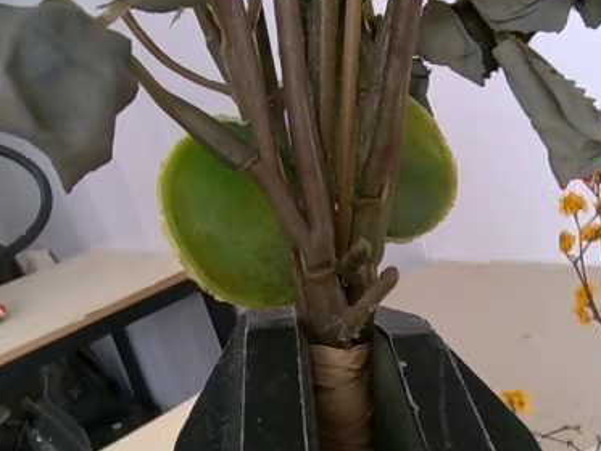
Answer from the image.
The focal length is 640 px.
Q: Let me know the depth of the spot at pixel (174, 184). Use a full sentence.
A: The spot at pixel (174, 184) has a depth from the camera of 3.8 in.
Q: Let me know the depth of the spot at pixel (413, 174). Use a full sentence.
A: The spot at pixel (413, 174) has a depth from the camera of 3.9 in.
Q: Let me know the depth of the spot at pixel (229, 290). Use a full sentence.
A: The spot at pixel (229, 290) has a depth from the camera of 3.7 in.
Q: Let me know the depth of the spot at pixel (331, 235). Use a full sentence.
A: The spot at pixel (331, 235) has a depth from the camera of 3.2 in.
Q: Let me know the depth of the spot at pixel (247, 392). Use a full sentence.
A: The spot at pixel (247, 392) has a depth from the camera of 2.7 in.
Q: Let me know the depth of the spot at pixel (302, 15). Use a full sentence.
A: The spot at pixel (302, 15) has a depth from the camera of 3.2 in.
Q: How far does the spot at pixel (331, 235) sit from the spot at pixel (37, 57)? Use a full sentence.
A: The estimated distance from the spot at pixel (331, 235) to the spot at pixel (37, 57) is 1.9 in.
